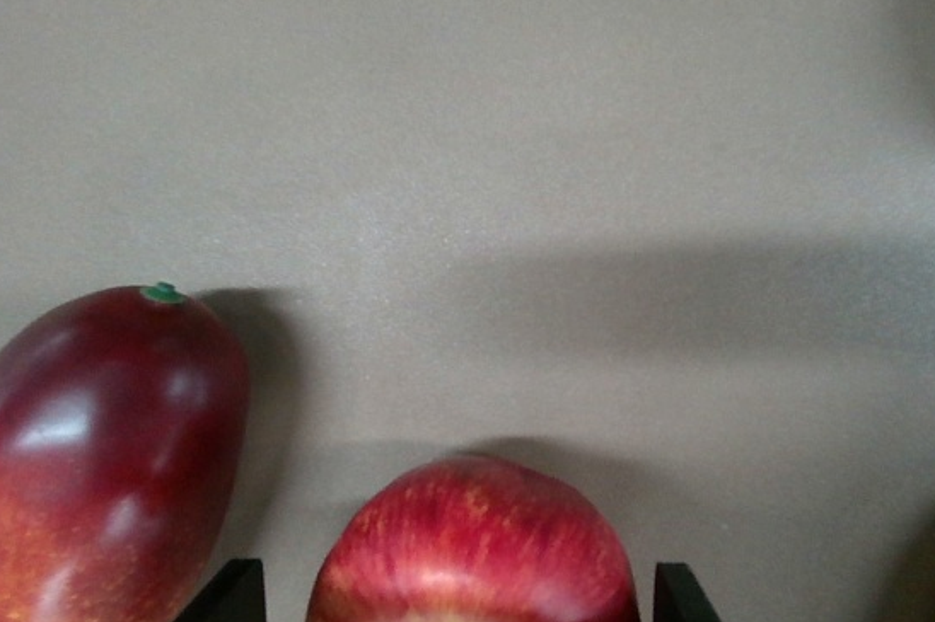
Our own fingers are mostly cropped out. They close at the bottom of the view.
[INFO] the elongated red-yellow fruit at [87, 447] left/right of gripper: left
[INFO] sideways alignment to the small round red-and-yellow apple at [475, 604] (centimeters; use signs: + is left): -0.6
[INFO] Wrist camera up/down from the tool axis toward the elongated red-yellow fruit at [87, 447]: up
